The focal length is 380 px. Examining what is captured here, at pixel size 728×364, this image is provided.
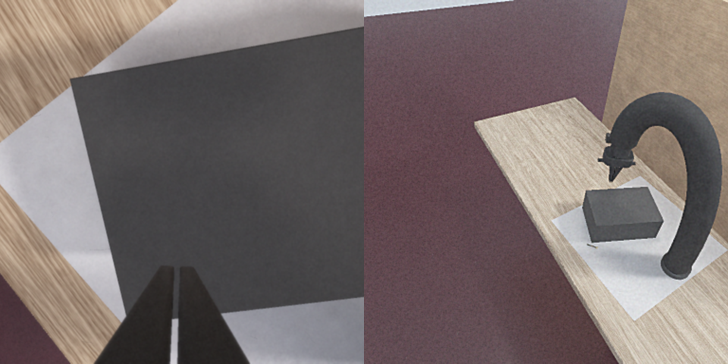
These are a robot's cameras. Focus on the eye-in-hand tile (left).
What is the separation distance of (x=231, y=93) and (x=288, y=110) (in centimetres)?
3.0

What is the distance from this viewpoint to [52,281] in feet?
1.099

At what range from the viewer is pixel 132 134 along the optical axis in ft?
0.660

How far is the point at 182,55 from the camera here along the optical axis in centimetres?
27.7

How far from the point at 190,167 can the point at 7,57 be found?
0.175 meters

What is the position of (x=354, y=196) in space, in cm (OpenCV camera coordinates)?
(9.3, 0.8, 20.8)

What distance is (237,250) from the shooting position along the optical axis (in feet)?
0.719

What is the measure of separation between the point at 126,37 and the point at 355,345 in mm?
327

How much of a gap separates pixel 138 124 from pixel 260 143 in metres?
0.064

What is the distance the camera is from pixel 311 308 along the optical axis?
0.336m

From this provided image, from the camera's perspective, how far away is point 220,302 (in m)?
0.230

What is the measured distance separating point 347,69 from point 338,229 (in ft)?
0.281

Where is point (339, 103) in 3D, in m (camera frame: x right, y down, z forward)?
(0.079, -0.040, 0.194)

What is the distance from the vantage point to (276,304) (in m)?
0.229

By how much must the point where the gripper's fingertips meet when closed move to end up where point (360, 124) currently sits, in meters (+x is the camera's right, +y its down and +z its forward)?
(0.093, -0.058, 0.084)

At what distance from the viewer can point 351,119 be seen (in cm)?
19.6

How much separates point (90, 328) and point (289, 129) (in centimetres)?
26.1

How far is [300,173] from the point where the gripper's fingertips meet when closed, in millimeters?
118

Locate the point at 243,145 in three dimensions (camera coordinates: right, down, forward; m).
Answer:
(0.032, -0.019, 0.201)

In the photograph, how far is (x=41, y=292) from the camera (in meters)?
0.339
